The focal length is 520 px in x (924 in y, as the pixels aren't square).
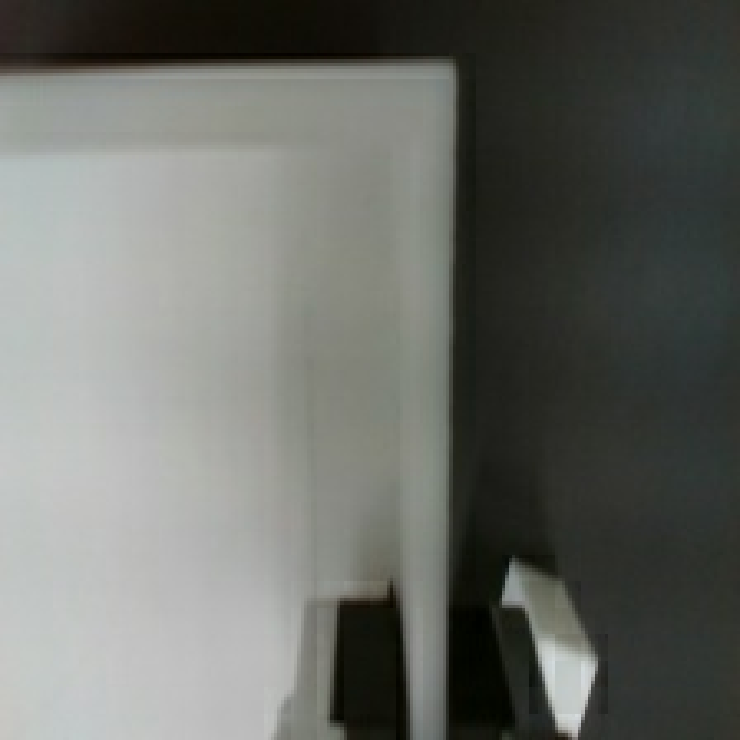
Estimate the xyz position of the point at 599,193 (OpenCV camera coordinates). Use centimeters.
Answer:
(7.5, -3.2, 17.6)

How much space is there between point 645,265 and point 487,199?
0.058m

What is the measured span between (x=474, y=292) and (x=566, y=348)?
1.40 inches

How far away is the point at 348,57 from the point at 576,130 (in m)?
0.076

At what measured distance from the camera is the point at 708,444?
0.634 feet

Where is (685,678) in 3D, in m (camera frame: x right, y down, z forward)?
(0.124, 0.071, 0.209)

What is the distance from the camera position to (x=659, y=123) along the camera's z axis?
0.568 feet

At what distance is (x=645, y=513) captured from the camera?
0.196 m

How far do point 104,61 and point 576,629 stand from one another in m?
0.181

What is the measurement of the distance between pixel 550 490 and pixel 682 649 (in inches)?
2.73

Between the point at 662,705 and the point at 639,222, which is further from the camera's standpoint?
the point at 662,705

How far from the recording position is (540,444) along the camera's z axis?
0.190 meters

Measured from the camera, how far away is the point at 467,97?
168 mm

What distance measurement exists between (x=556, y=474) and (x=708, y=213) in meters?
0.071

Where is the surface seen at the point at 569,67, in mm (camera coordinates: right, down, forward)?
(63, -54, 169)

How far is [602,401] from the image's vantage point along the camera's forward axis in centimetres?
18.8

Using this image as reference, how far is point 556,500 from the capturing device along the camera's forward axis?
0.194 metres

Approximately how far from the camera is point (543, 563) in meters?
0.197

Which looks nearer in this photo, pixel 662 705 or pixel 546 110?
pixel 546 110

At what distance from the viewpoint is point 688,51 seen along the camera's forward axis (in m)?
0.169
